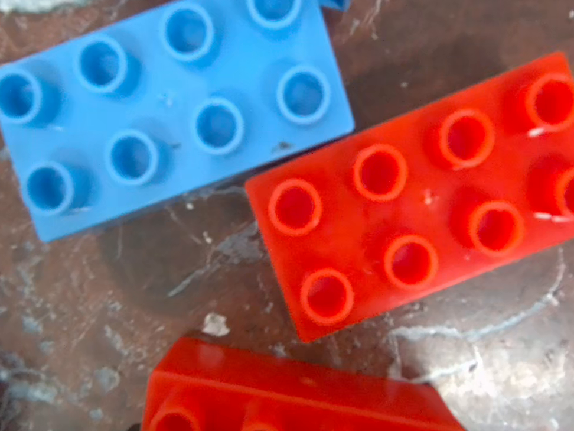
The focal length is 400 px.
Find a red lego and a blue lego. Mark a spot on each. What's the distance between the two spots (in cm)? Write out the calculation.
Red lego: at (470, 182), depth ≈ 7.5 cm
Blue lego: at (203, 89), depth ≈ 7.3 cm
Difference across the image ≈ 5.3 cm
Depth difference = 7.5 - 7.3 = 0.2 cm
Distance = √(difference across the image² + depth difference²) = √(5.3² + 0.2²) = 5.3 cm
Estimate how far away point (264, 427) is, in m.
0.07
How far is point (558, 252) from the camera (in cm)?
9.5
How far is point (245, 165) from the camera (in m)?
0.07
